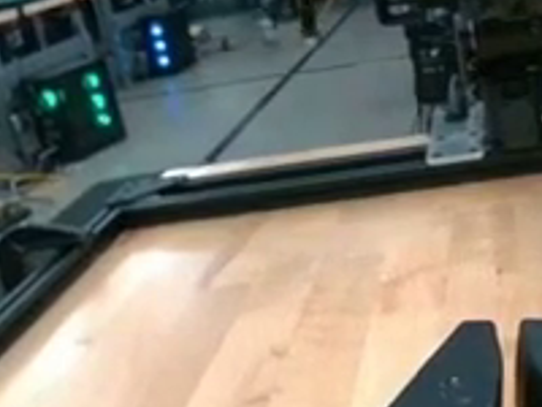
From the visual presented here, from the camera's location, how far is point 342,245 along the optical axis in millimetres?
662

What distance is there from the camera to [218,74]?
501.7cm

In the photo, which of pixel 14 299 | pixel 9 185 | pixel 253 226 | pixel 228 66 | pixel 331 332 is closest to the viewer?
pixel 331 332

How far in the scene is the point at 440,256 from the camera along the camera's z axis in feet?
1.97

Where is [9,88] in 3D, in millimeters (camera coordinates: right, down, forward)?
(-1031, -462, 3788)

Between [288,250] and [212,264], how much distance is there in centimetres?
5.9

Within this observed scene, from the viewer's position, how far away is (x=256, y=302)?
60.1cm

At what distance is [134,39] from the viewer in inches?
194.30

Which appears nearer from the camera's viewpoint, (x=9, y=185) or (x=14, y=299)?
(x=14, y=299)

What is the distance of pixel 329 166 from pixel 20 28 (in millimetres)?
3461

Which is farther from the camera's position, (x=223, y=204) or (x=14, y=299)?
(x=223, y=204)

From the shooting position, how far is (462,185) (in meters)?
0.73

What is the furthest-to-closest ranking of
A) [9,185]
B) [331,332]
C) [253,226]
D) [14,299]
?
[9,185]
[253,226]
[14,299]
[331,332]

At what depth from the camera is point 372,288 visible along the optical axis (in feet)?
1.90

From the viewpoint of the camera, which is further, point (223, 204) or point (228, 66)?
point (228, 66)

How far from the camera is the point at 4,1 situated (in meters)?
3.88

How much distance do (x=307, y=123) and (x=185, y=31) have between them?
1.71m

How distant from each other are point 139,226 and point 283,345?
315 mm

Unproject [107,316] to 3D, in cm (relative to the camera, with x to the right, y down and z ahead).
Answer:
(-11.2, 7.9, 64.3)

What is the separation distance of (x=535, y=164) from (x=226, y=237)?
0.869ft

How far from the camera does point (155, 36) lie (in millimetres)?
4929

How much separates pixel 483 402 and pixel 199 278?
0.60m

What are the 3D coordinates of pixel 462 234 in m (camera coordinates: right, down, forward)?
(0.140, 0.023, 0.630)
